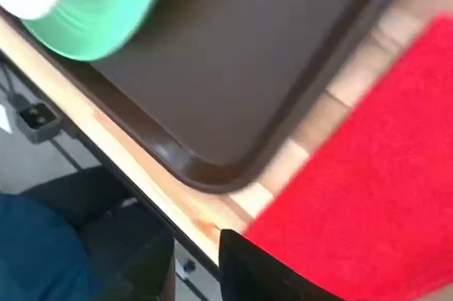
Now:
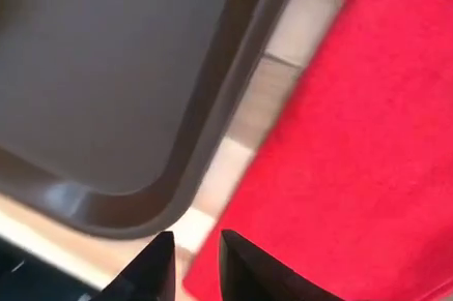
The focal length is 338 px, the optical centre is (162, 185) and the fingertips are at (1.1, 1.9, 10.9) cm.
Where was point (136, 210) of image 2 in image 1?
[218, 175]
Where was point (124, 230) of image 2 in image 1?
[207, 185]
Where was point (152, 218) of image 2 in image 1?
[226, 183]
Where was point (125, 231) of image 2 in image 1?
[208, 186]
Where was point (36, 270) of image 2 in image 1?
[143, 205]
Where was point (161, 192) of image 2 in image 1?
[237, 168]
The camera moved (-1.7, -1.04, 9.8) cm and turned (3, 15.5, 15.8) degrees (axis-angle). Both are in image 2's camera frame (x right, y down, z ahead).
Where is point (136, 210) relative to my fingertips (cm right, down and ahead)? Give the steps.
Same point in image 1: (218, 175)
Lens distortion: small
Without the rotation = (218, 175) rotated by (-3, -15.5, -15.8) degrees = (125, 190)
Parallax in y = 190 - 210 = -20 px
Pixels from centre = 190 - 185 = 5 px
Depth = (focal length × move down - pixels from centre × move ahead) / parallax = (338 × (-1.04) - 5 × 9.8) / (-20) = (-351.52 - 49) / (-20) = -400.52 / (-20) = 20.0 cm
Right of the camera = (x - centre x) × depth / focal length = (136 - 162) × 20.0 / 338 = -1.5 cm
Down from the camera = (y - centre y) × depth / focal length = (210 - 185) × 20.0 / 338 = 1.5 cm
From the fingertips = (right, down, depth) - fingertips = (-1.5, 1.5, 20.0) - (1.1, 1.9, 10.9) = (-2.6, -0.4, 9.1) cm
Between the fingers? no
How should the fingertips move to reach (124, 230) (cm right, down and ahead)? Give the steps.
Same point in image 1: (207, 185)
Lens distortion: small
Without the rotation = (207, 185) rotated by (-3, -15.5, -15.8) degrees = (117, 203)
Parallax in y = 203 - 230 = -27 px
Pixels from centre = 203 - 185 = 18 px
Depth = (focal length × move down - pixels from centre × move ahead) / parallax = (338 × (-1.04) - 18 × 9.8) / (-27) = (-351.52 - 176.4) / (-27) = -527.92 / (-27) = 19.6 cm
Right of the camera = (x - centre x) × depth / focal length = (124 - 162) × 19.6 / 338 = -2.2 cm
Down from the camera = (y - centre y) × depth / focal length = (230 - 185) × 19.6 / 338 = 2.6 cm
From the fingertips = (right, down, depth) - fingertips = (-2.2, 2.6, 19.6) - (1.1, 1.9, 10.9) = (-3.3, 0.7, 8.7) cm
Between the fingers? no
